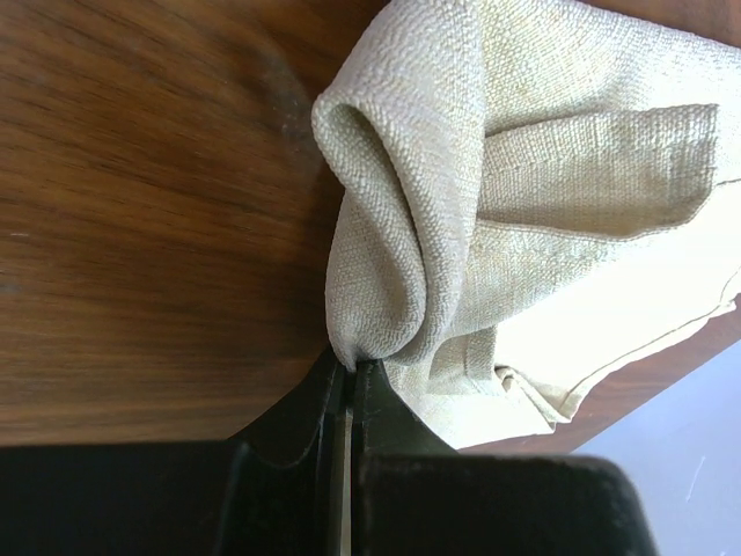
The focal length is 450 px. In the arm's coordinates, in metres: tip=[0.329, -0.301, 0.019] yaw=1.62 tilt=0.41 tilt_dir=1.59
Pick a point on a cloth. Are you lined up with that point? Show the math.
Cloth: at (534, 155)
Where the gripper would land: (346, 342)
Offset right in the image ≈ 0.051 m
Offset up in the image ≈ 0.064 m
Image right, in the arm's axes = (cos(yaw), sin(yaw)) = (cos(1.62), sin(1.62)) = (-0.049, 0.999)
Image up, in the arm's axes = (-sin(yaw), cos(yaw)) = (-0.999, -0.049)
Move = offset right × image right + offset up × image up = 0.051 × (-0.049, 0.999) + 0.064 × (-0.999, -0.049) = (-0.066, 0.048) m
New position = tip + move = (0.329, -0.301) + (-0.066, 0.048) = (0.263, -0.253) m
Length of the move = √((-0.066)² + 0.048²) = 0.082 m
Lined up (within 0.02 m)? 0.082 ≥ 0.02, so no
